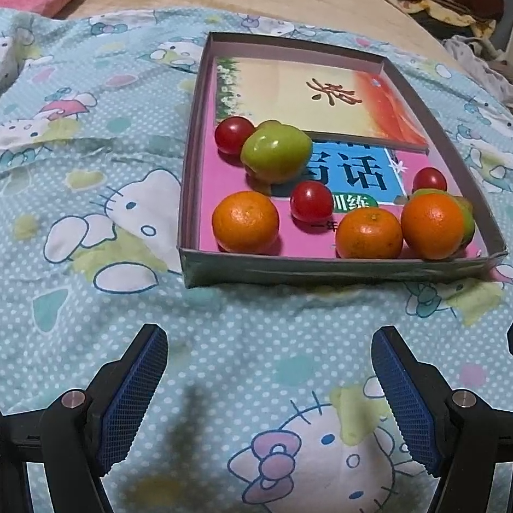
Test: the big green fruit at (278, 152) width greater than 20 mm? yep
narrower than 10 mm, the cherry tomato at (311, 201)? nope
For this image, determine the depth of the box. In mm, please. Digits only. 281
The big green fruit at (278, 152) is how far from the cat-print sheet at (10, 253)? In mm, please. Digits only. 189
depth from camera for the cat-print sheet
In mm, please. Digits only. 169
